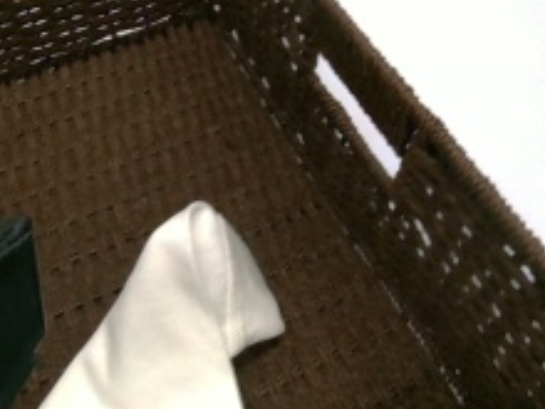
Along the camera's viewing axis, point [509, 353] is 21.1 centimeters out.
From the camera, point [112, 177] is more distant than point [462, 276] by 9.9 centimeters.
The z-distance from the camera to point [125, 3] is 35.9 centimeters.
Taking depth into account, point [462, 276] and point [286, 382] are 10.0 centimeters apart.
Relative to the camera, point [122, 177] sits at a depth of 32.0 centimeters.
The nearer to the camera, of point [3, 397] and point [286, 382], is point [3, 397].
